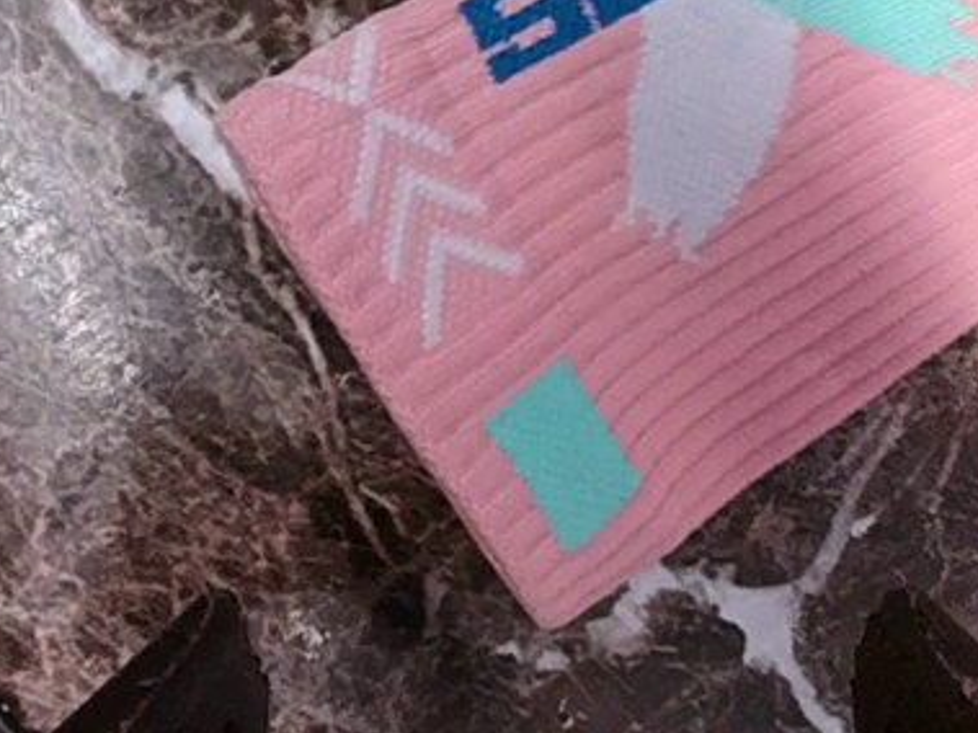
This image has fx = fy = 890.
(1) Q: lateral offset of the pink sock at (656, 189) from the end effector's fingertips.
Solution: right 13mm
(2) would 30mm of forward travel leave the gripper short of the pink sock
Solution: yes
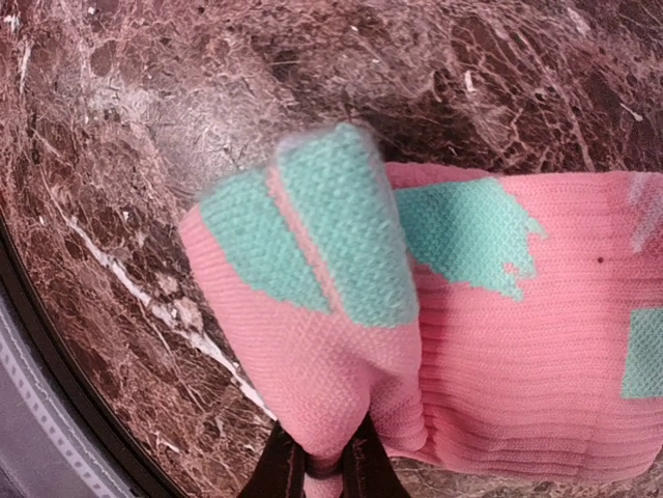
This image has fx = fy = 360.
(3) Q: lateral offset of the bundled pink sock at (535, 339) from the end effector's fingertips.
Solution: right 47mm
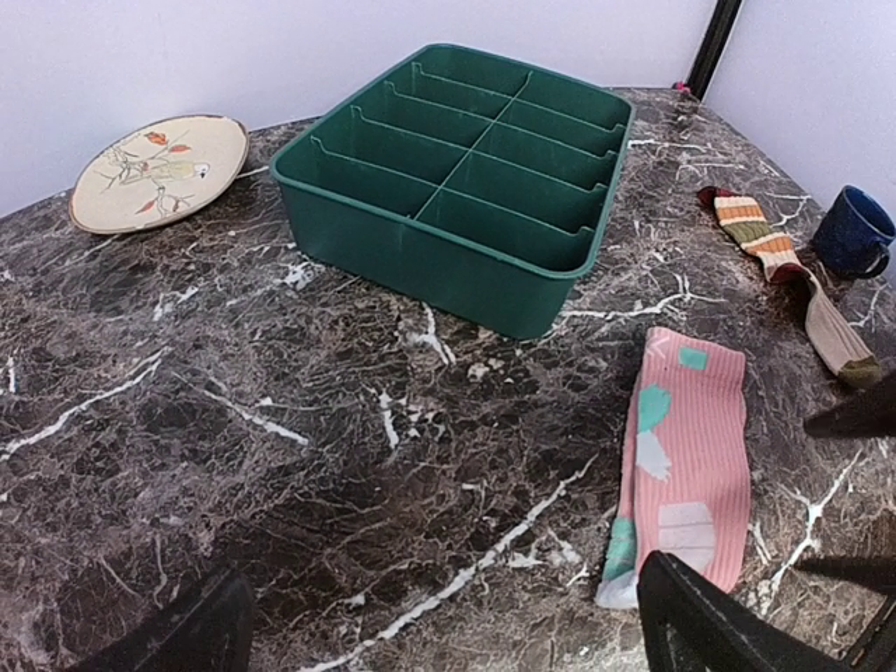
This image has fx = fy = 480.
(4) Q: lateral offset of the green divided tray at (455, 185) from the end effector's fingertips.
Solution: right 11mm
